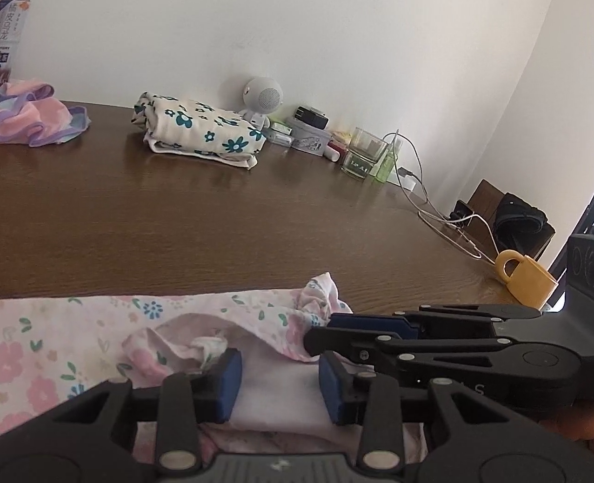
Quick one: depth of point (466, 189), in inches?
61
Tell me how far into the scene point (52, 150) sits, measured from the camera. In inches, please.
11
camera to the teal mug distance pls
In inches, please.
Not visible
